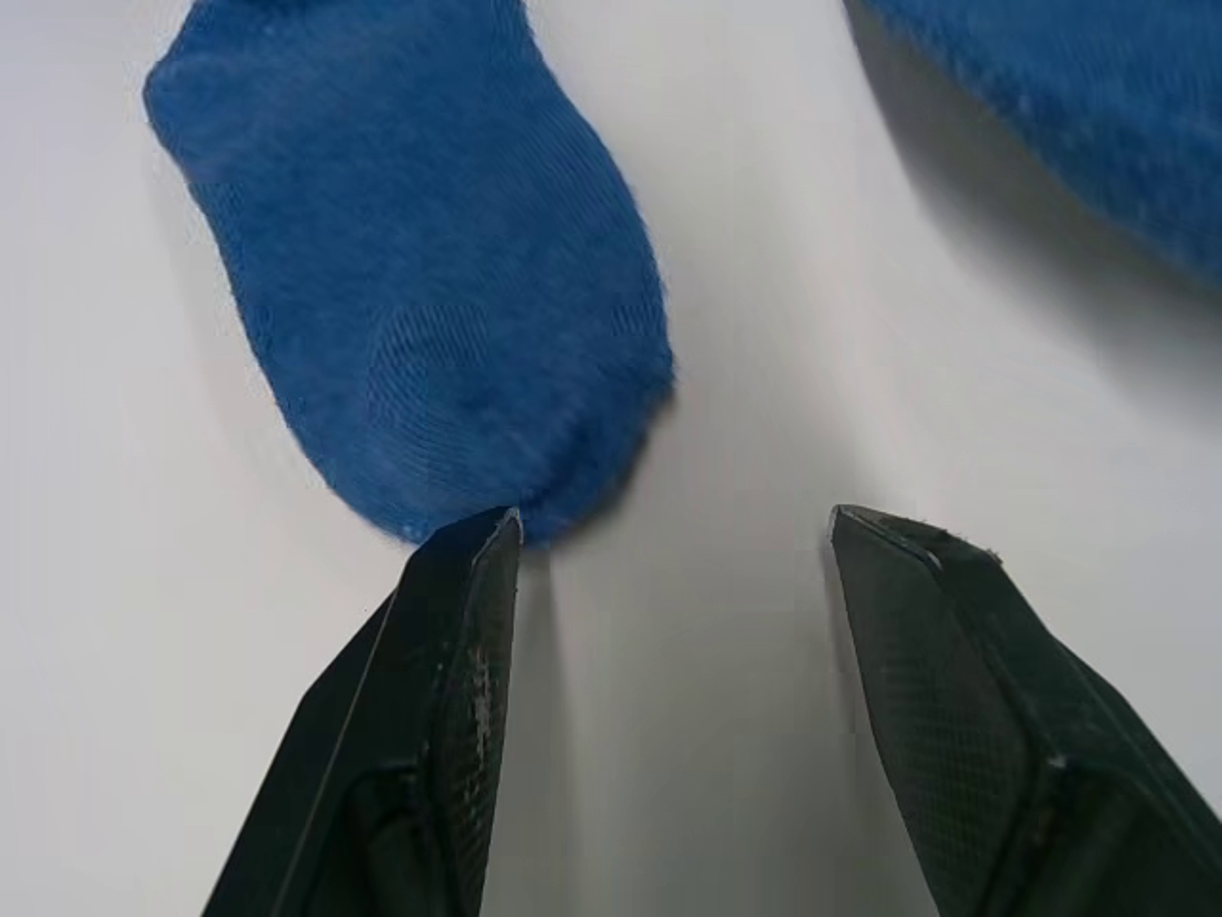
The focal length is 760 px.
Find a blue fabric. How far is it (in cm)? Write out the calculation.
Pixel: (430, 234)
Endpoints: (247, 327), (612, 164)
Apparent size = sqrt((612 - 247)^2 + (327 - 164)^2) = 400 px
Actual size ≈ 6.7 cm
Depth = focal length * actual size / apparent size = 760 * 6.7 / 400 = 12.7 cm
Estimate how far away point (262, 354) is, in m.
0.126
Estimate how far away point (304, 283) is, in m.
0.125
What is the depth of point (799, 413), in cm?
11.9
